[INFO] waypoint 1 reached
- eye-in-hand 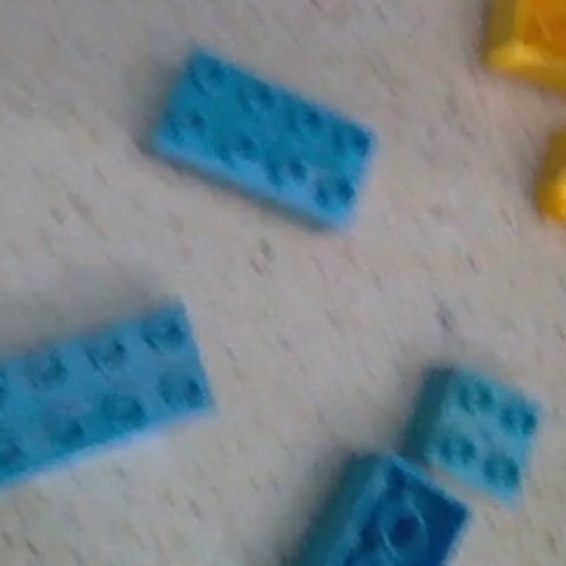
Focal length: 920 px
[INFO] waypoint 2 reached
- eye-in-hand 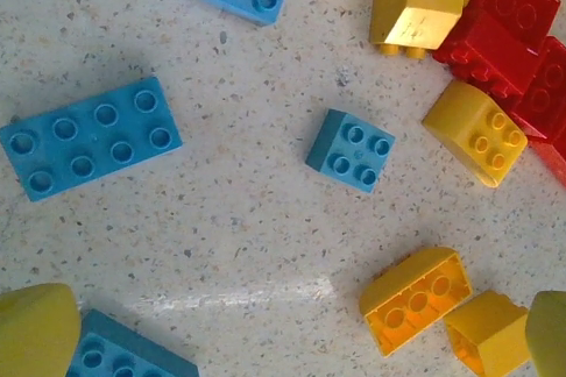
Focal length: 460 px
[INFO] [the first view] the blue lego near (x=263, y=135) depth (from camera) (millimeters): 269
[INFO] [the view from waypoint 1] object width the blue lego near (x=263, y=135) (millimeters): 34
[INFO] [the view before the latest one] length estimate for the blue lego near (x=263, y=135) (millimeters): 64
